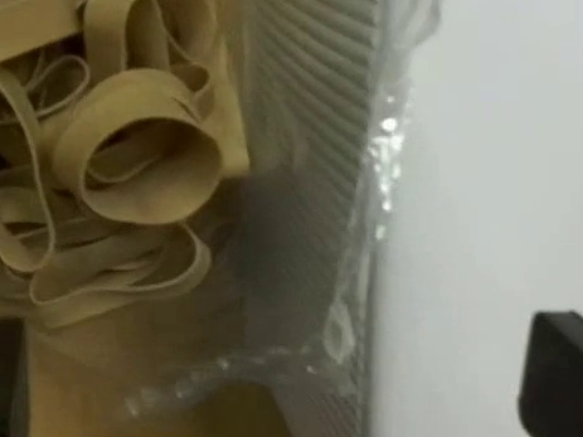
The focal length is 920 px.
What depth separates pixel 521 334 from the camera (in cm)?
30.8

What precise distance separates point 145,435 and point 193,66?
0.274 m

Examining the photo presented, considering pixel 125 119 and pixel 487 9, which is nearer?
pixel 125 119

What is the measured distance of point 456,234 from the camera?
289mm

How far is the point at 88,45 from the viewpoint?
0.779 feet

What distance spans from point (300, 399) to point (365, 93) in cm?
16.8

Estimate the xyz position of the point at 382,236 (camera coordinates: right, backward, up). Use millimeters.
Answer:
(26, -284, -5)

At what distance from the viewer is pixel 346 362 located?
316 mm

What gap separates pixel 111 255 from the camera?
0.870 ft

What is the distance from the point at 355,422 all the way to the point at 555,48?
0.430ft

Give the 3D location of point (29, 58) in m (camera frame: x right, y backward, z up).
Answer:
(-0.068, -0.236, 0.042)

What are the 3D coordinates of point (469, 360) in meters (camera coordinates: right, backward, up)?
(0.055, -0.307, -0.045)

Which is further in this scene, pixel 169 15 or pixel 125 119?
pixel 169 15

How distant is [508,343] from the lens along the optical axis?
30.8 cm

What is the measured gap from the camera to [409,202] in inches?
11.07

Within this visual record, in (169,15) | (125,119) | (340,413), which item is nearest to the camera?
(125,119)

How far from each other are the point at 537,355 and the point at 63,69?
138 mm

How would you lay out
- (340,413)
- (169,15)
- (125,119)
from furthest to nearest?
(340,413)
(169,15)
(125,119)

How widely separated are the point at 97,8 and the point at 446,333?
148 millimetres

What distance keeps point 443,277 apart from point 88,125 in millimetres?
122

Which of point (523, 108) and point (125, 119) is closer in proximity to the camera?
point (125, 119)

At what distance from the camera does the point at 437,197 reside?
0.283m

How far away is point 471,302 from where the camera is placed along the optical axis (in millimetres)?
299
